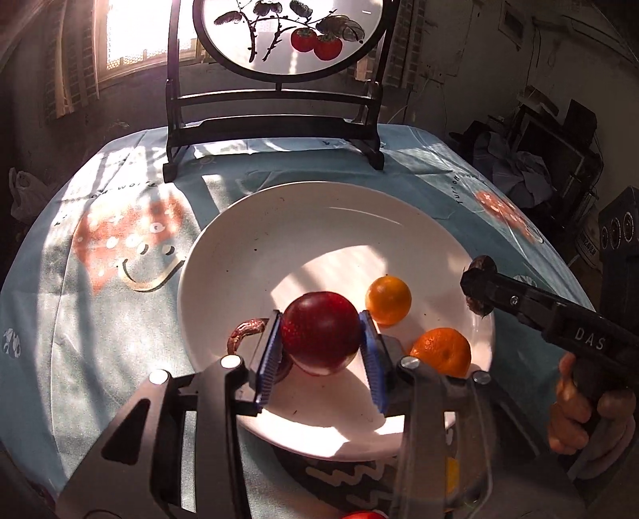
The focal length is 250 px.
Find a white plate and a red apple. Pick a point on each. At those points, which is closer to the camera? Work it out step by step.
White plate: pixel (291, 240), depth ~ 23.7 cm
Red apple: pixel (322, 334), depth ~ 9.6 cm
Comparison: 9.6 < 23.7
Answer: red apple
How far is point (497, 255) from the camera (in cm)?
26.1
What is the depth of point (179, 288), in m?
0.147
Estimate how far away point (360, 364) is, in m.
0.161
